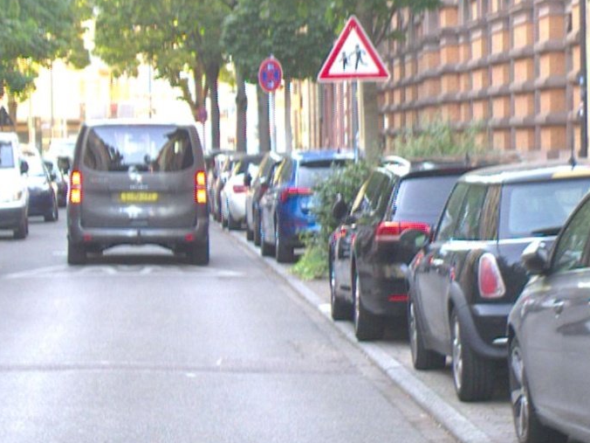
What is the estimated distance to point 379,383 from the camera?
794 inches

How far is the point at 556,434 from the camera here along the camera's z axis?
50.7 ft

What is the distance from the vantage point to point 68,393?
1885 centimetres

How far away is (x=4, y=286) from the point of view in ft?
107

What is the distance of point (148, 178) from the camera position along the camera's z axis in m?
38.0

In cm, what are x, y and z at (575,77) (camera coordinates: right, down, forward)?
(442, -226, 4726)

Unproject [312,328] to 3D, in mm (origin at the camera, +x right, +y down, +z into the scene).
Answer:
(143, 901, 25346)

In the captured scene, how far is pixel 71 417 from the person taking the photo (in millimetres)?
17567

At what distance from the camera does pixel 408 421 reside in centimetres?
1741

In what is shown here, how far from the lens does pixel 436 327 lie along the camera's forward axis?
21.0 meters

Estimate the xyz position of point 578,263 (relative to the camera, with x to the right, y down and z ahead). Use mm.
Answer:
(1410, 205, 14941)

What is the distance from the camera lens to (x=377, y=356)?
2231cm
